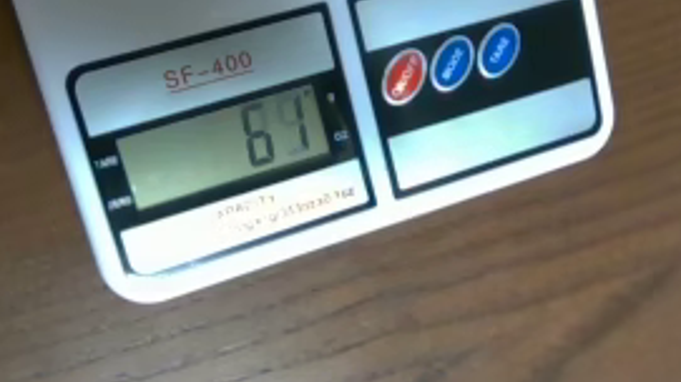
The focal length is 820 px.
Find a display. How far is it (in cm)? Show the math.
Position in the image: (250, 139)
Opposite edges: (126, 175), (321, 118)
Apparent size = √((321 − 126)² + (175 − 118)²) = 203 px
Physical size ≈ 5.2 cm
Depth = focal length × physical size / apparent size = 820 × 5.2 / 203 = 21.0 cm
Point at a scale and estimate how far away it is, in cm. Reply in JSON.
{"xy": [312, 79], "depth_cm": 21.2}
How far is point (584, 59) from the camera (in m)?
0.234
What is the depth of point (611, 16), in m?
0.257
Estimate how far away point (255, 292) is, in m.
0.229
